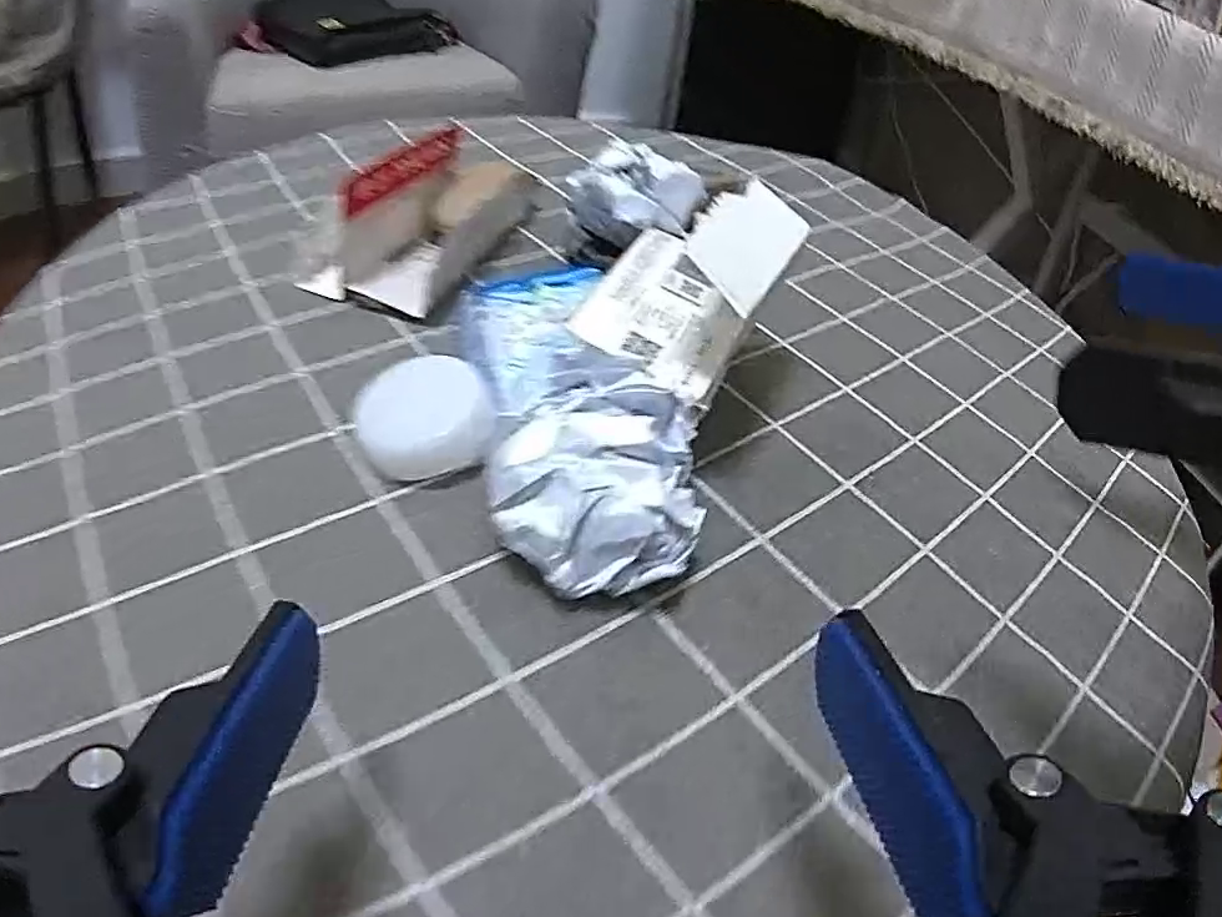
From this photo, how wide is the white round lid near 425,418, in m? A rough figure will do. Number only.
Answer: 0.04
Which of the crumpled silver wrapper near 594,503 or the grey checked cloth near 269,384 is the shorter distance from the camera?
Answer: crumpled silver wrapper
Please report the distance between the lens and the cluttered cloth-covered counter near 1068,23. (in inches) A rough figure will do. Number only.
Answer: 26
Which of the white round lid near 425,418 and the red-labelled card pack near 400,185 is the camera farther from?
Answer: red-labelled card pack
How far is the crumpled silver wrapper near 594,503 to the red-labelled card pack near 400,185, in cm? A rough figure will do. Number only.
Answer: 17
